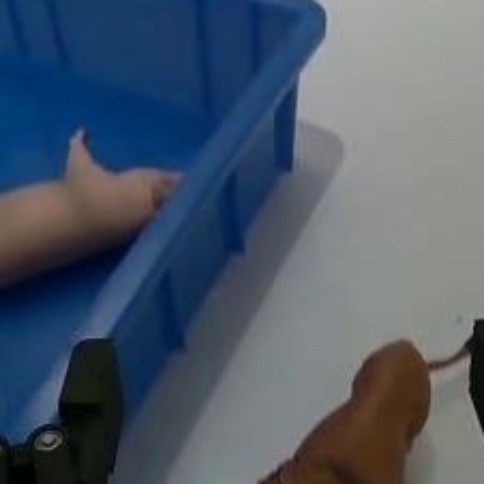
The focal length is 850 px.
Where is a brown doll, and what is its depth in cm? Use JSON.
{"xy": [343, 446], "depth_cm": 21.2}
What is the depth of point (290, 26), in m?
0.318
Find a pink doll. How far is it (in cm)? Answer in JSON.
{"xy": [43, 230], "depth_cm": 29.3}
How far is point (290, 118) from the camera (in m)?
0.331
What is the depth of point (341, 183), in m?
0.352
